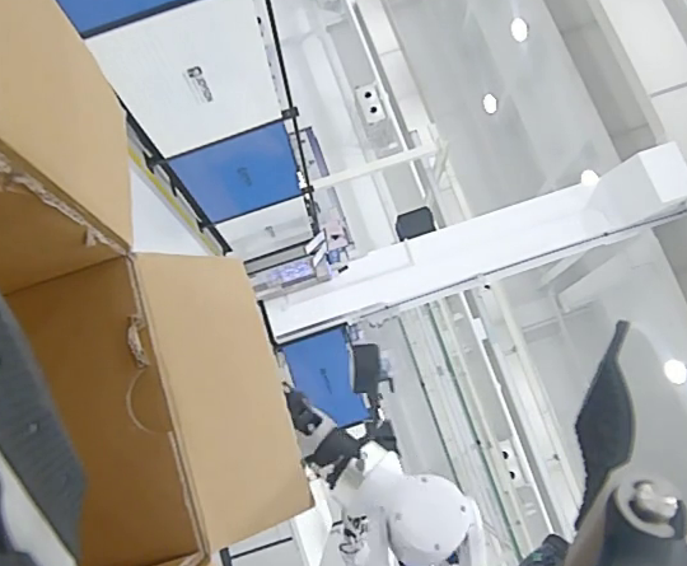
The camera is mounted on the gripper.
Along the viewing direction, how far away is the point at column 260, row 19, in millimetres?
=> 3145
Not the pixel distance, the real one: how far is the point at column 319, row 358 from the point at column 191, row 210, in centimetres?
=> 224.3
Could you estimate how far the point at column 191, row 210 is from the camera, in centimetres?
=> 478.3
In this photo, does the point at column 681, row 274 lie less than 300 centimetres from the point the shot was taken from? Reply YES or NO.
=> NO
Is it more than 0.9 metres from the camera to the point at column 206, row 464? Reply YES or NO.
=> NO
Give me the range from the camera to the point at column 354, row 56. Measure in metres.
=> 7.338
